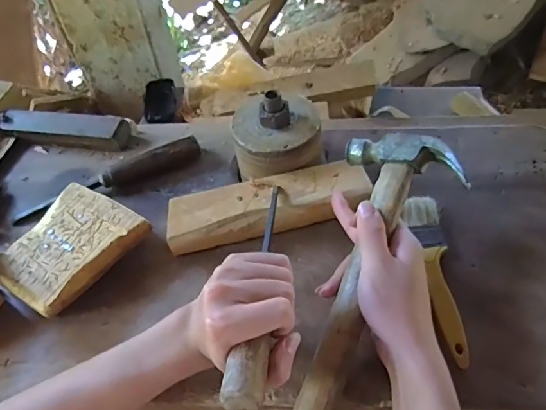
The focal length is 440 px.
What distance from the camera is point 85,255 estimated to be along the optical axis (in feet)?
1.437

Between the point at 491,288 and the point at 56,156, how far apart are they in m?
0.557

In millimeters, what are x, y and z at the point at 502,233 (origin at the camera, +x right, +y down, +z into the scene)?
(236, 29, 452)

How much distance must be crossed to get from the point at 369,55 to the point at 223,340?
4.980 ft

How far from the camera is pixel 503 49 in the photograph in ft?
5.749

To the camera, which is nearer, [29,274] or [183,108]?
[29,274]

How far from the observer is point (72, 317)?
1.458 feet

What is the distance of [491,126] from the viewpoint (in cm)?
55.7

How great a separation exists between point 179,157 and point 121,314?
8.10 inches

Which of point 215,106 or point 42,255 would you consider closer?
point 42,255

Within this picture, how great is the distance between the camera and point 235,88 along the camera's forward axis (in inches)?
29.21

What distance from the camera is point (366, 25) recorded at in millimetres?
2015

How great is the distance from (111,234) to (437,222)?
339 millimetres

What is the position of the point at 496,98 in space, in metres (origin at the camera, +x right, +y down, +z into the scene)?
(0.914, -0.436, 1.793)

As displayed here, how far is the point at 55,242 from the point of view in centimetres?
45.3

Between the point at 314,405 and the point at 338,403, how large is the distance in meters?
0.020

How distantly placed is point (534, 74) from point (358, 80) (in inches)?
48.33

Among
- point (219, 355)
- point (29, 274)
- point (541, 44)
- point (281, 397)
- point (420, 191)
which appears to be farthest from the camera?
point (541, 44)

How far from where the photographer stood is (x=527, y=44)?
1702 mm

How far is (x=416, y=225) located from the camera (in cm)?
45.6

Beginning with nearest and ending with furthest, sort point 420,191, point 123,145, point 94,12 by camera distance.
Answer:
point 420,191 → point 123,145 → point 94,12

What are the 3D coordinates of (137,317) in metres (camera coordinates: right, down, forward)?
(-0.136, 0.113, 0.438)

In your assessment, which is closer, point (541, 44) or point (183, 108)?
point (183, 108)
